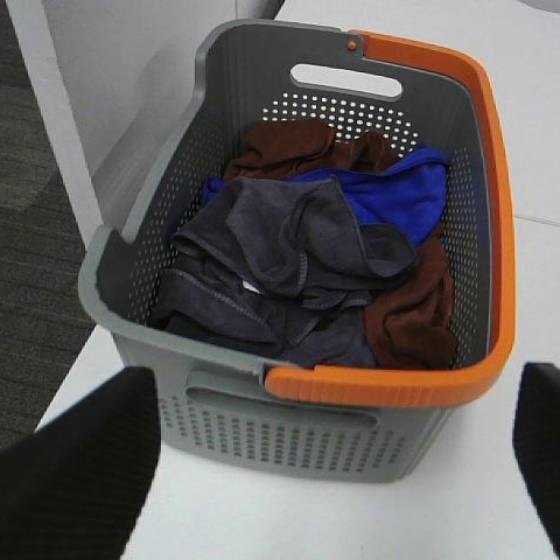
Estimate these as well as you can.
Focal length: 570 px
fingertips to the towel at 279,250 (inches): 15.2
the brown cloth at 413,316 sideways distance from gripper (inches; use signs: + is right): 2.6
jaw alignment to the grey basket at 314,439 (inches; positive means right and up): [-0.5, -7.3]
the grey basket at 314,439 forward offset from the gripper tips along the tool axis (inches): 8.7
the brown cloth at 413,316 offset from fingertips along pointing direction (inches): 11.8
